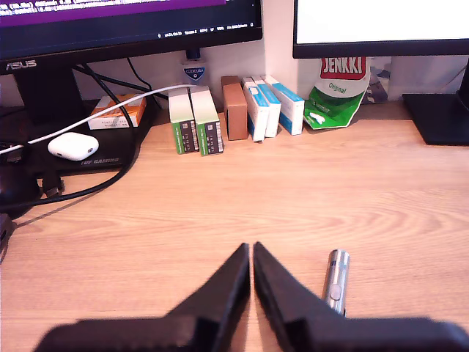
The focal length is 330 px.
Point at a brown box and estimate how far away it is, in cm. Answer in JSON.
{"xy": [234, 110], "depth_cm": 46.5}
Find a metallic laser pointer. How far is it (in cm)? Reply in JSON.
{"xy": [336, 280], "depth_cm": 26.0}
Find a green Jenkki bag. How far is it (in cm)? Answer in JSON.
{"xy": [336, 99], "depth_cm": 53.0}
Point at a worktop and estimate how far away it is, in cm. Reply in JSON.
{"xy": [293, 191], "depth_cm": 37.4}
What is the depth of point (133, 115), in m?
0.499
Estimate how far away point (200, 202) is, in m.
0.367
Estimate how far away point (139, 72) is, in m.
0.554
